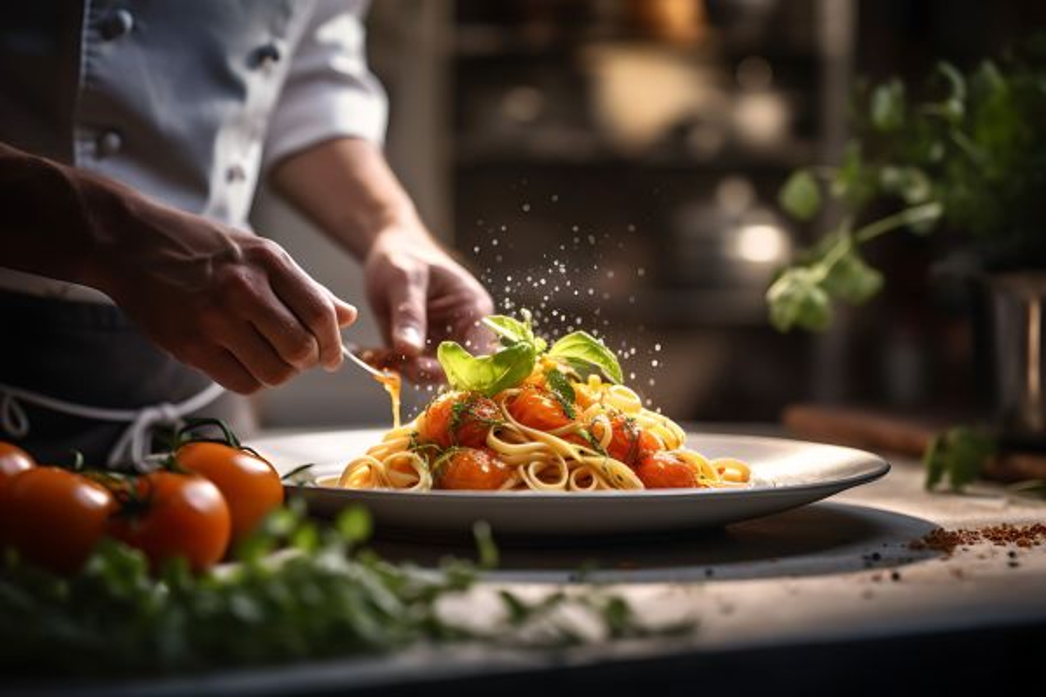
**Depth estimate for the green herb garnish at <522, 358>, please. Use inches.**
40.2

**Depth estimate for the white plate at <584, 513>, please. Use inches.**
36.0

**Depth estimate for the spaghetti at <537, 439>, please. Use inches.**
42.0

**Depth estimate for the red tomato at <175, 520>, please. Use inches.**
34.0

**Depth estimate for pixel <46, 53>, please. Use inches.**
49.2

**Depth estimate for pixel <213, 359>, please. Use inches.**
41.9

